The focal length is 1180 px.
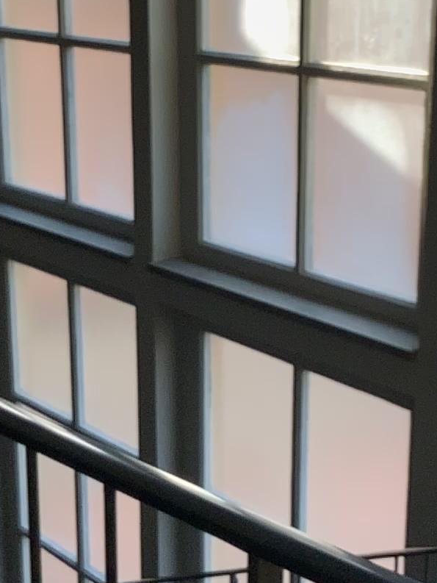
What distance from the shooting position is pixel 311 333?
4.66 m

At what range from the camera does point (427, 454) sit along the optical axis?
425cm

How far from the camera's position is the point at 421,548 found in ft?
14.5

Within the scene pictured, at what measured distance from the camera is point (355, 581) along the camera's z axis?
107cm

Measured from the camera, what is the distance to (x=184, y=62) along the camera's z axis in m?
4.93

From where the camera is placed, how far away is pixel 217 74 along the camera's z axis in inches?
196

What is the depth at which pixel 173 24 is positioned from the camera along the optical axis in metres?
4.89

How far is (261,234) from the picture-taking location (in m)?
4.98
